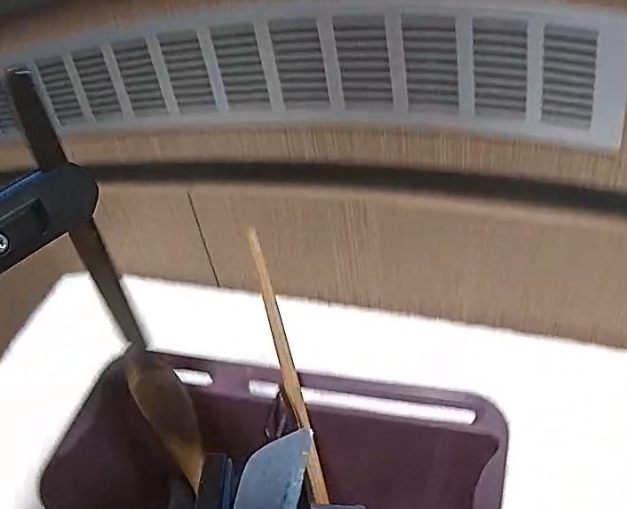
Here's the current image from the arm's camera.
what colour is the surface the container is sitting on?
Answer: white
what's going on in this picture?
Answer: a robot or hand-held gripper's camera is looking at an open container on a white surface with a thin wooden stick poking out of it, in front of a wood-grain panel with a slatted vent.
Depth of the point seen at (593,455) from the viewer?
Answer: approximately 288 millimeters
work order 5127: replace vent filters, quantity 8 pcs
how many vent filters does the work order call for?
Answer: the work order calls for 8 pcs.
Which one is more in the foreground, the grey vent grille seen at (300,74) or the maroon bin seen at (416,437)?
Answer: the maroon bin
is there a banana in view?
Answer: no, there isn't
between the surface at (436,296) and the surface at (501,211) which is further from camera
Answer: the surface at (436,296)
Which one is closer to the lens, the surface at (411,371) or the surface at (369,43), in this image?
Answer: the surface at (369,43)
